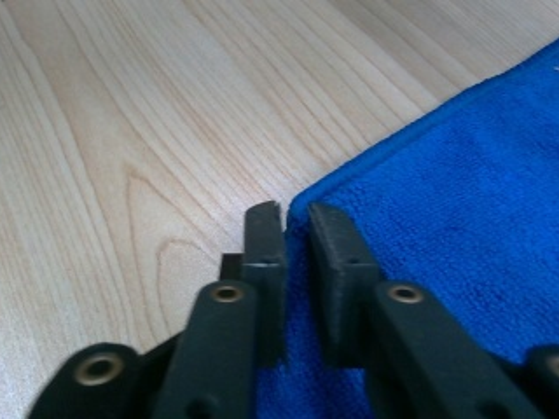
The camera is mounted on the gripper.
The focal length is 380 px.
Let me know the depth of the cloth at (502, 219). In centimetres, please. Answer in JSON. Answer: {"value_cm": 12.2}
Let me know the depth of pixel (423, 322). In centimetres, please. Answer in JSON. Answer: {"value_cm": 6.2}
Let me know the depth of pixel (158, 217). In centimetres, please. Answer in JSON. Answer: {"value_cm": 12.0}
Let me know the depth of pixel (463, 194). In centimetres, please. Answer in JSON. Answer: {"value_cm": 12.5}
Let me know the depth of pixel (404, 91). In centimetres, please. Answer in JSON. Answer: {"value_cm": 14.7}
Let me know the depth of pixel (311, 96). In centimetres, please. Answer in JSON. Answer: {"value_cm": 14.4}
